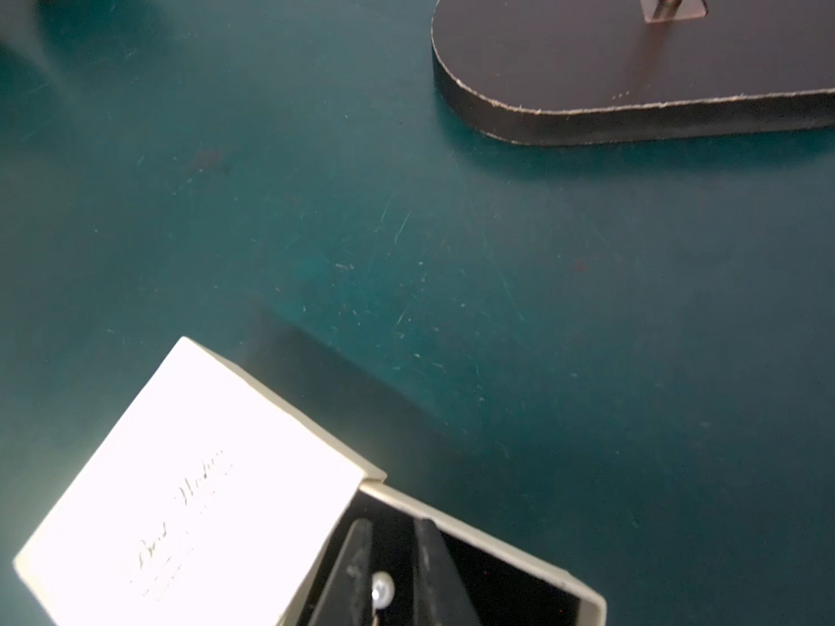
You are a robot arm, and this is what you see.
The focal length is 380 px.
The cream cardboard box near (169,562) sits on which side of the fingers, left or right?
Left
